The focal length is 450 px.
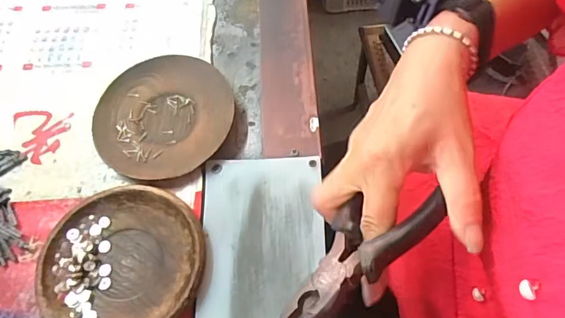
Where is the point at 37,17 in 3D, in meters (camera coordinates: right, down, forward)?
(-0.241, -0.142, 0.464)

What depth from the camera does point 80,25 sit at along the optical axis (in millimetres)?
453

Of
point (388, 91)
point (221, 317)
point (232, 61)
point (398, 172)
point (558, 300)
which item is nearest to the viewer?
point (558, 300)

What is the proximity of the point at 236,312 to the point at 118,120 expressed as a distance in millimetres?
192

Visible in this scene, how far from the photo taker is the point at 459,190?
0.26 meters

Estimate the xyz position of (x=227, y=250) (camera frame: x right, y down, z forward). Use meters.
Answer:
(-0.039, 0.067, 0.350)

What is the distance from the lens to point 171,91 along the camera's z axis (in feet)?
1.35

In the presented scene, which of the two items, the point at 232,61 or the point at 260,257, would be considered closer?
the point at 260,257

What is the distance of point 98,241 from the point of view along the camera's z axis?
0.36 m

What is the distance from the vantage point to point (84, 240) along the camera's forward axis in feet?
1.19

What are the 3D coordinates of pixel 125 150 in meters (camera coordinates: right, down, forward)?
(-0.128, -0.008, 0.391)

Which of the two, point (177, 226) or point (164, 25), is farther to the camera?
point (164, 25)

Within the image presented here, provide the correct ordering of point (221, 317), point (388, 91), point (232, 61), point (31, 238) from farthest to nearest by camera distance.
1. point (232, 61)
2. point (31, 238)
3. point (221, 317)
4. point (388, 91)

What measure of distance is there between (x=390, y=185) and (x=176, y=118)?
0.703 feet

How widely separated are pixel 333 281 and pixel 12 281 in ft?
0.82

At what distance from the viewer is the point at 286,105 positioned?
0.41 m

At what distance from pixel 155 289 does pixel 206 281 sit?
36mm

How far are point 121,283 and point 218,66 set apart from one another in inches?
7.89

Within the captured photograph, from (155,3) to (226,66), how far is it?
10.7cm

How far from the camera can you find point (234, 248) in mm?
351

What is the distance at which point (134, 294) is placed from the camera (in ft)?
1.14

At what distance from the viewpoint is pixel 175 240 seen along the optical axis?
1.170 ft
